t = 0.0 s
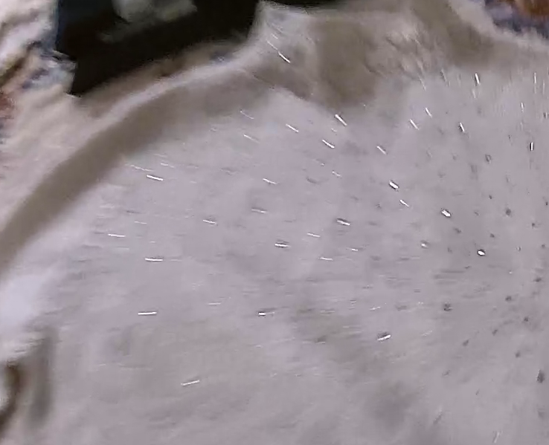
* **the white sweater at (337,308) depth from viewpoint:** 212 mm
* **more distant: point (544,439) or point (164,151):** point (164,151)
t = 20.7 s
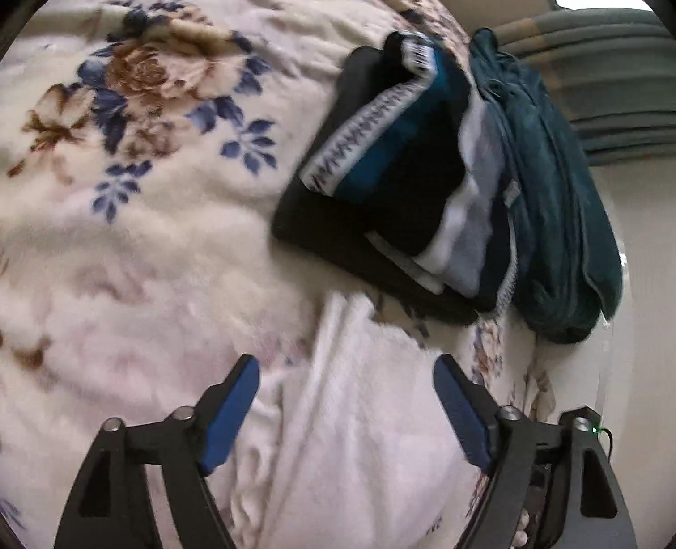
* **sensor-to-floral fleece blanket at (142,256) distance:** 113 mm
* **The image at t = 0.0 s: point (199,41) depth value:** 347 mm
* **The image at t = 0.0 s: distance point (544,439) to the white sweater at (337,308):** 114 mm
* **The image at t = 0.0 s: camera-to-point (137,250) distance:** 273 mm
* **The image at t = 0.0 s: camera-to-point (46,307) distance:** 286 mm
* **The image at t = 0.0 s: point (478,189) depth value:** 212 mm
